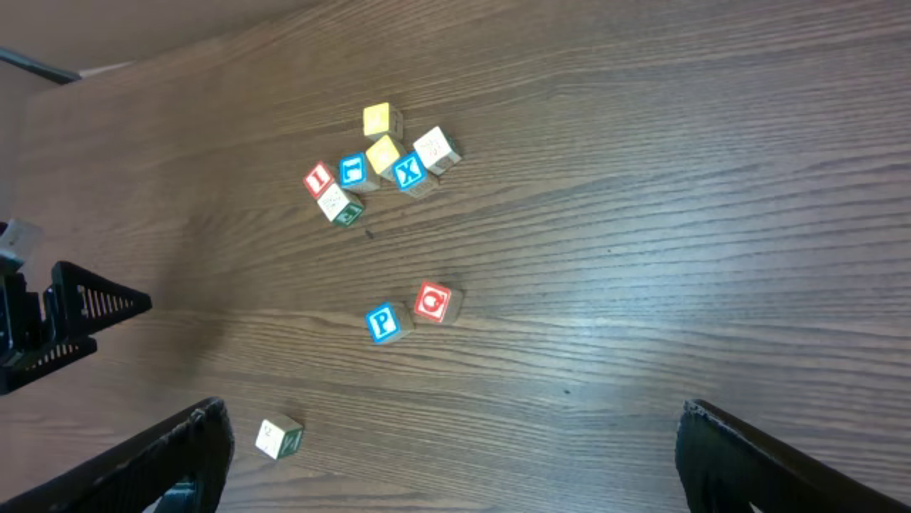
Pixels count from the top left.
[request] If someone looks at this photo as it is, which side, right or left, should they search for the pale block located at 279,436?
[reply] left
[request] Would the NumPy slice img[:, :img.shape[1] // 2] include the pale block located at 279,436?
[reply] yes
